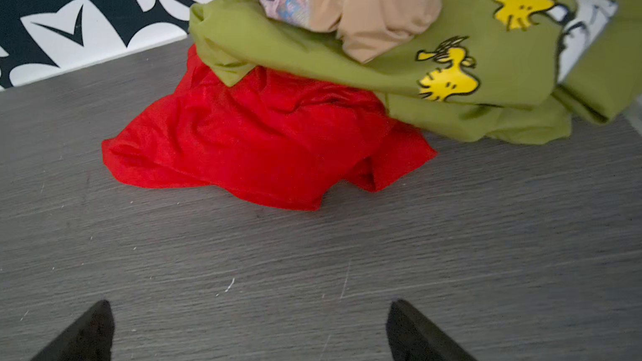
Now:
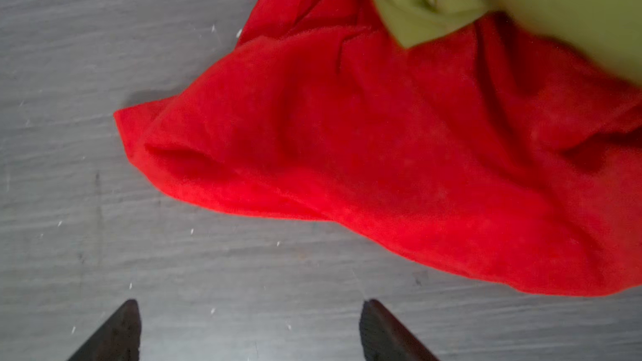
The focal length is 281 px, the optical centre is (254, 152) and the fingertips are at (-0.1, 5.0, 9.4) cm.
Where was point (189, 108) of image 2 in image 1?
[131, 127]
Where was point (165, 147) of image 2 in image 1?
[119, 149]
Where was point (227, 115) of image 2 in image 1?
[149, 129]
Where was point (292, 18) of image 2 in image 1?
[189, 86]
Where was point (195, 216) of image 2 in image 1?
[135, 193]
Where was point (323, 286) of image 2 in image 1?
[201, 225]
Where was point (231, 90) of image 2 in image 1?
[151, 116]
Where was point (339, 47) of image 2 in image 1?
[204, 93]
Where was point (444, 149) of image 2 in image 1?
[244, 126]
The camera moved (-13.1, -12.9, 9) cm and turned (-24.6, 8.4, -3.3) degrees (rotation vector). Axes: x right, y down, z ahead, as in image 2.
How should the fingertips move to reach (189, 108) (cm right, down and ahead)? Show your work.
Same point in image 1: (131, 127)
Lens distortion: small
Corrected for the turn = (131, 127) rotated by (24.6, -8.4, 3.3) degrees = (58, -28)
Shift in y = -28 - 108 = -136 px
Pixels from centre = -28 - 152 = -180 px
Depth = (focal length * move down - pixels from centre * move ahead) / shift = (281 * (-12.9) - (-180) * 9) / (-136) = (-3624.9 - (-1620)) / (-136) = -2004.9 / (-136) = 14.7 cm
Right of the camera ≈ -3.4 cm
Down from the camera ≈ -2.1 cm
Offset = (right, down, depth) - fingertips = (-3.4, -2.1, 14.7) - (-0.1, 5.0, 9.4) = (-3.3, -7.1, 5.3) cm
Would the fingertips close on that exact spot? no
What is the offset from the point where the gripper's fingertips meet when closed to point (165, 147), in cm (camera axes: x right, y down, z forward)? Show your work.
Same point in image 1: (119, 149)
Lens distortion: small
Corrected for the turn = (119, 149) rotated by (24.6, -8.4, 3.3) degrees = (48, 1)
Shift in y = 1 - 147 = -146 px
Pixels from centre = 1 - 152 = -151 px
Depth = (focal length * move down - pixels from centre * move ahead) / shift = (281 * (-12.9) - (-151) * 9) / (-146) = (-3624.9 - (-1359)) / (-146) = -2265.9 / (-146) = 15.5 cm
Right of the camera = (x - centre x) * depth / focal length = (165 - 254) * 15.5 / 281 = -4.9 cm
Down from the camera = (y - centre y) * depth / focal length = (147 - 152) * 15.5 / 281 = -0.3 cm
Offset = (right, down, depth) - fingertips = (-4.9, -0.3, 15.5) - (-0.1, 5.0, 9.4) = (-4.8, -5.3, 6.1) cm
Would the fingertips close on that exact spot? no
